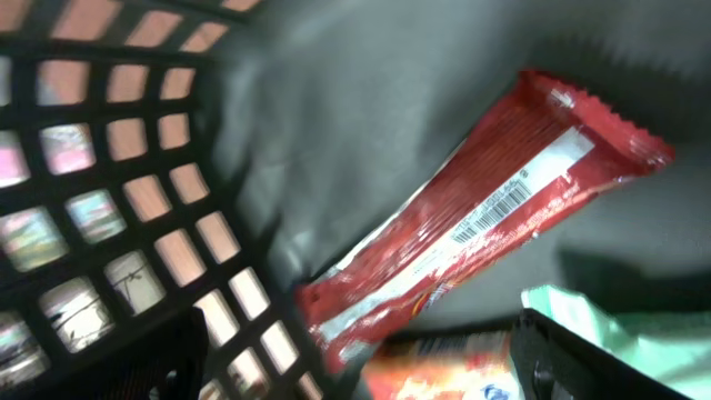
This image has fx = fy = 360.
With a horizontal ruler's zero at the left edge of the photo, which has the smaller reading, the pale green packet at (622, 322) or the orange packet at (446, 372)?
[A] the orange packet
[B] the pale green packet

A

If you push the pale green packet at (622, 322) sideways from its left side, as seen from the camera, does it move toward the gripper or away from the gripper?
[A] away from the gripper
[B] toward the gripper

A

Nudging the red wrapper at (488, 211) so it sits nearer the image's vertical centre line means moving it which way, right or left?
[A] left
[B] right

A

